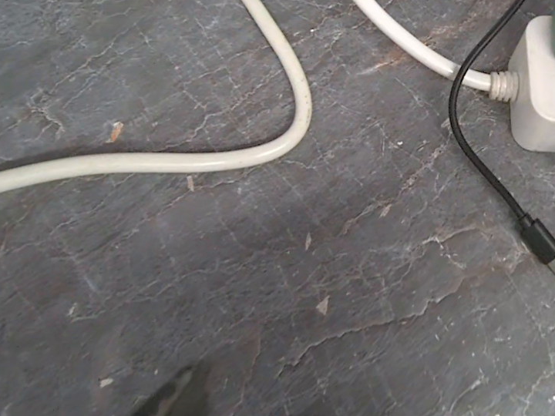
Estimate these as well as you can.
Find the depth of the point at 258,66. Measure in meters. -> 0.240 meters
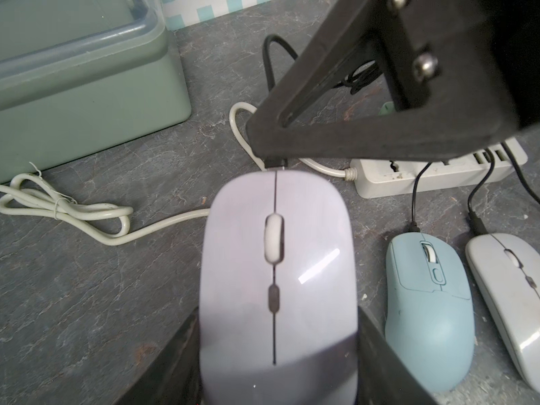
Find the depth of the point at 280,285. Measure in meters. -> 0.078 meters
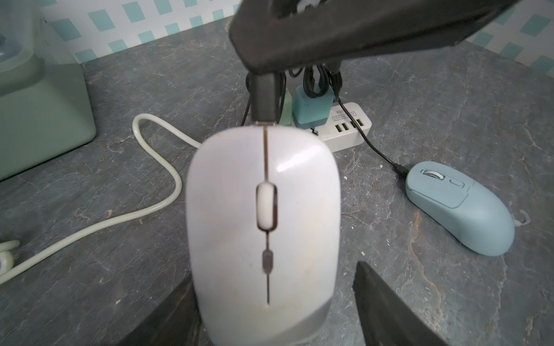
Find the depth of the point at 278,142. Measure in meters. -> 0.063 meters
